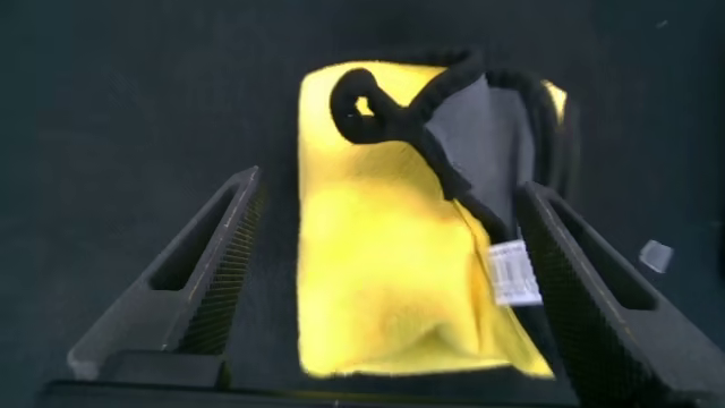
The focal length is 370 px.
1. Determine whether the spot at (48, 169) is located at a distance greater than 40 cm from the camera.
no
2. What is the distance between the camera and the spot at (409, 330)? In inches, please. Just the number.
5.7
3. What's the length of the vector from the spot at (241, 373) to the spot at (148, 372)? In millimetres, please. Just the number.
137
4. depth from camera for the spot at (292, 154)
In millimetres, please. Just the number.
207
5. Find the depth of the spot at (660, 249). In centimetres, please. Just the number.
22.4
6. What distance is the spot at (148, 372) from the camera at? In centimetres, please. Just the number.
6.0
